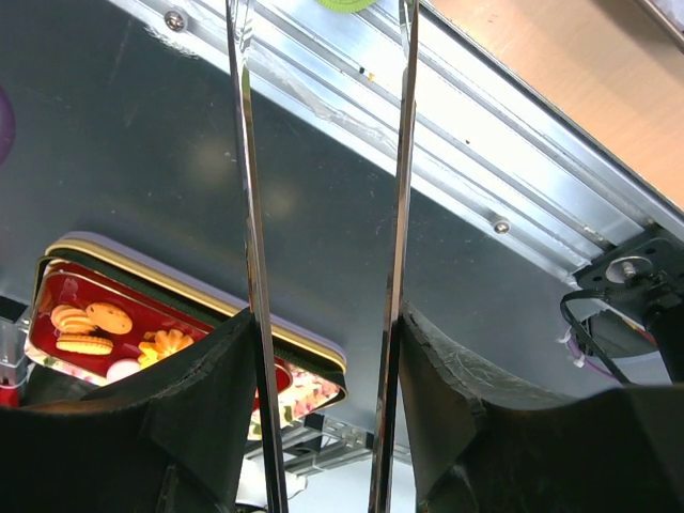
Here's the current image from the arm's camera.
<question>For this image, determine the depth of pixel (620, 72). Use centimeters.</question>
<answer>~21.6 centimeters.</answer>
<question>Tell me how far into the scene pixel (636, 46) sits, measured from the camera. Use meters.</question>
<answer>~0.206 meters.</answer>
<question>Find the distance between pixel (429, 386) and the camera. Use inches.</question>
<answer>~3.1 inches.</answer>
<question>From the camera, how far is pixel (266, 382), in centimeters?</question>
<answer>~13.8 centimeters.</answer>
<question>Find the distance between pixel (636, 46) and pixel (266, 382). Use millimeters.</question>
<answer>~233 millimeters.</answer>
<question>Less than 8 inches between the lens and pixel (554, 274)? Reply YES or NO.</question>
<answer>NO.</answer>
